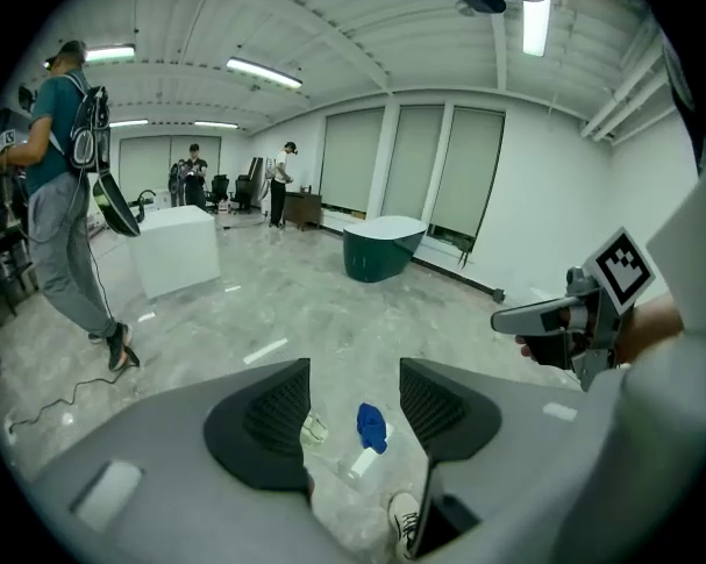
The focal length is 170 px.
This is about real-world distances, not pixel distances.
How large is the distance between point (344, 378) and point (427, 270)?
7.073 ft

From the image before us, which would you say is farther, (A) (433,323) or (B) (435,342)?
(A) (433,323)

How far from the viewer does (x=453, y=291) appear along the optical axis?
2.020 metres

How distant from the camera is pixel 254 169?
459.1 centimetres

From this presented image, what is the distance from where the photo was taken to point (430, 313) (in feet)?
4.979

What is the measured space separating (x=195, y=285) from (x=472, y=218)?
11.165 feet

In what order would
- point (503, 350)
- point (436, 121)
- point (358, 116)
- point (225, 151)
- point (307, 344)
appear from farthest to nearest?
point (225, 151), point (358, 116), point (436, 121), point (503, 350), point (307, 344)

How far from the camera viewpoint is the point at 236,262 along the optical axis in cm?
180.5

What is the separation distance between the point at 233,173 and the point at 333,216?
190.50 inches

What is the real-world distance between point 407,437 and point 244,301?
136.9cm

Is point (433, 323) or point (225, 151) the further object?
point (225, 151)

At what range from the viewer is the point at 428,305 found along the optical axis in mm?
1642

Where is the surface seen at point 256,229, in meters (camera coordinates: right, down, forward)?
(-1.886, -1.011, 3.110)

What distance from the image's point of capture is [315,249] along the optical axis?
8.454 feet

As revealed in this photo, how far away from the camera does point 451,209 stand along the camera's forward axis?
230.8 cm

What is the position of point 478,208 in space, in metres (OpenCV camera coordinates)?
(1.793, -1.045, 2.065)

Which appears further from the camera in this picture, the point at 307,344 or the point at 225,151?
the point at 225,151

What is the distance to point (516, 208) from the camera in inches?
66.21

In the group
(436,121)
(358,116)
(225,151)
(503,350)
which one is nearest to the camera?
(503,350)

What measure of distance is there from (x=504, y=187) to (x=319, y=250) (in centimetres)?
276.1

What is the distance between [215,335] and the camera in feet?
3.006

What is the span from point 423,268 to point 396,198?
1.298 meters

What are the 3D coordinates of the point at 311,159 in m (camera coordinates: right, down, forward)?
(-0.976, -2.789, 3.475)
